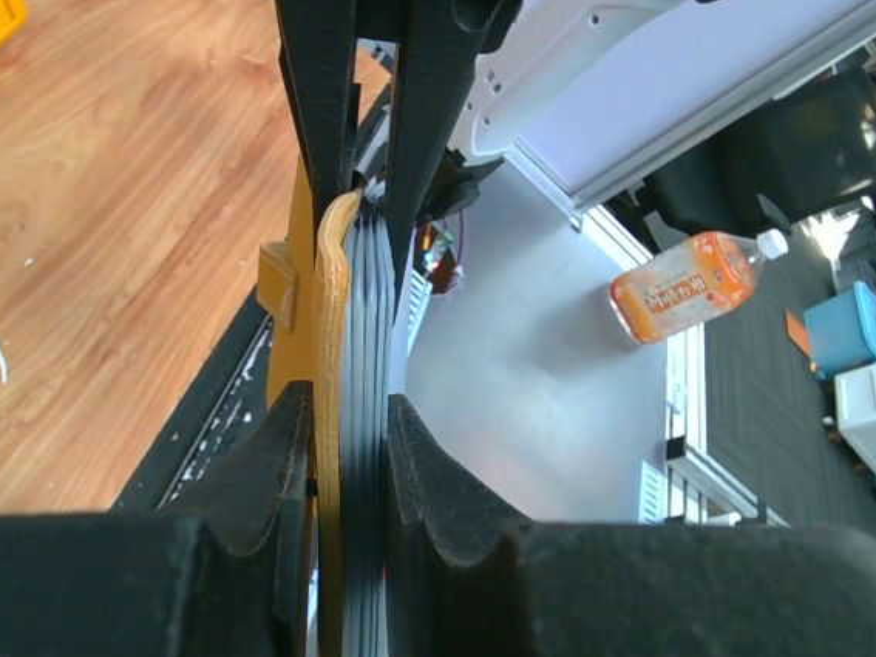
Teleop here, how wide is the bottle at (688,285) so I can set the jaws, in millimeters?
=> 94 millimeters.
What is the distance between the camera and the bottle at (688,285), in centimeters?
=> 78.8 centimeters.
